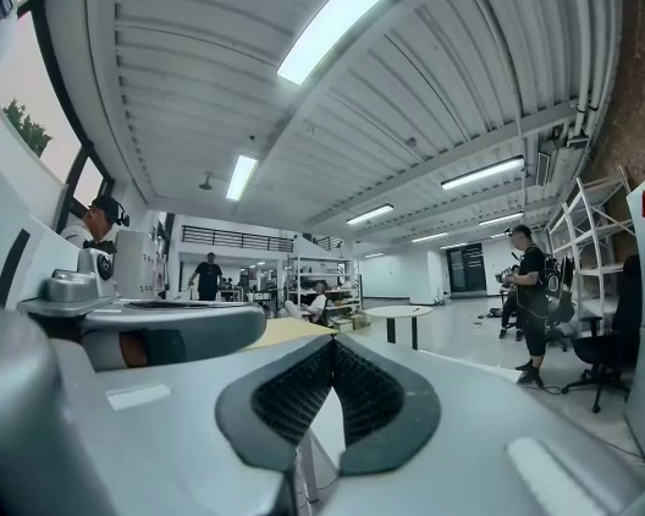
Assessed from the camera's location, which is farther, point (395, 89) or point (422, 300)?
point (422, 300)

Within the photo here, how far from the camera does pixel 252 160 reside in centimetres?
165.3

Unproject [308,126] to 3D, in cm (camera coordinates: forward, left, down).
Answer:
(160.3, 16.1, -131.6)

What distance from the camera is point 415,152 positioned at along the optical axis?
6.260 ft

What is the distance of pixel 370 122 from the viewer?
1.528 meters

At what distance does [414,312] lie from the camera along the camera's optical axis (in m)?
2.103

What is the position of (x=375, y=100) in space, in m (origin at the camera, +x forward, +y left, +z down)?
(1.263, -0.448, -1.383)

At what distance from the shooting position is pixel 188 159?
1.920 m

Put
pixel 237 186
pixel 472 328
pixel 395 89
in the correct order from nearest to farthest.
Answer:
1. pixel 395 89
2. pixel 237 186
3. pixel 472 328

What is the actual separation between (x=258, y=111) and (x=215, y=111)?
414 mm

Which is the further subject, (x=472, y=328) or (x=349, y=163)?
(x=472, y=328)

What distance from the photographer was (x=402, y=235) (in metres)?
4.522

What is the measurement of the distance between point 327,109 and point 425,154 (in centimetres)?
138.1

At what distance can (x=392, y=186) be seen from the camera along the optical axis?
2.488 meters

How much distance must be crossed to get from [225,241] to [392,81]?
4.870 m

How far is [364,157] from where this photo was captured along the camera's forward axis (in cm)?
208.6

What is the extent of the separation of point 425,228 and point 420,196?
1581mm

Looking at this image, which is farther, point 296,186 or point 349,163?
point 296,186

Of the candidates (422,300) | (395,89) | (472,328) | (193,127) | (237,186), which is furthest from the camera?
(422,300)

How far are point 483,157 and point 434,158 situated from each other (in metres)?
0.766

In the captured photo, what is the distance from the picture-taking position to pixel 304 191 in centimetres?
299.3

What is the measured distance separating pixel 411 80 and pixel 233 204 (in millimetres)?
3421

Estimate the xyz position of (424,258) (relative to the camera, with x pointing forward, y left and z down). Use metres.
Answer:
(4.270, -2.583, 0.038)
